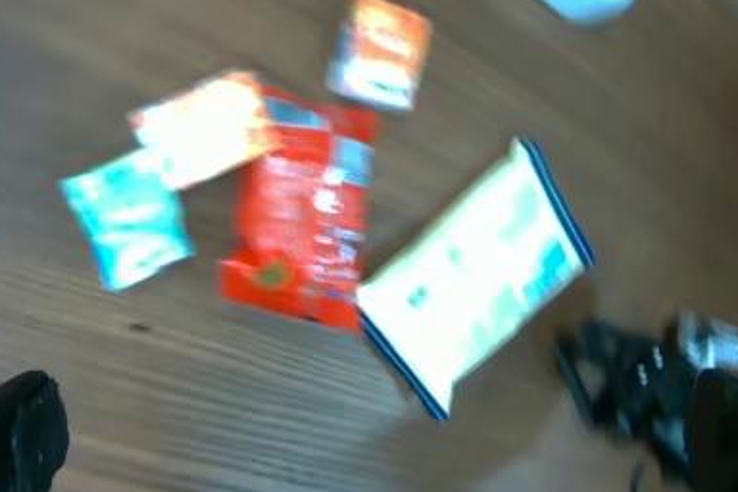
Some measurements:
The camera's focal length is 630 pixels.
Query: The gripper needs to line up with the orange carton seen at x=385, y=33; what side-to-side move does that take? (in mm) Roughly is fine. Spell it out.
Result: Right by seven millimetres
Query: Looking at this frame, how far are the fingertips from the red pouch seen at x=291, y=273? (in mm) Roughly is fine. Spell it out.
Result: Three hundred twenty millimetres
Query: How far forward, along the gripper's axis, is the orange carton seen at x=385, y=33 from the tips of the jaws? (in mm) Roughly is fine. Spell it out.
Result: Three hundred eighty-four millimetres
